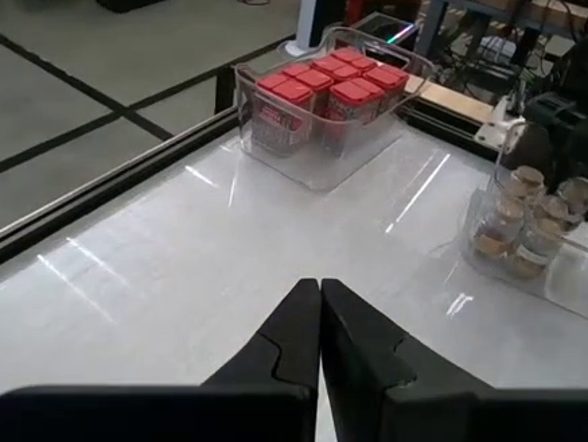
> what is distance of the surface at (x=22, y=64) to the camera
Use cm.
237.9
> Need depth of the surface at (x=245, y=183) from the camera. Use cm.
53.7
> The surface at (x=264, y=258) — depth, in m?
0.453
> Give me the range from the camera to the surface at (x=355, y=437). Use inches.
2.9
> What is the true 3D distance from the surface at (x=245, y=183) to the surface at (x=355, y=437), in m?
0.476
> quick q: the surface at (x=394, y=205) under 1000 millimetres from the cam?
yes
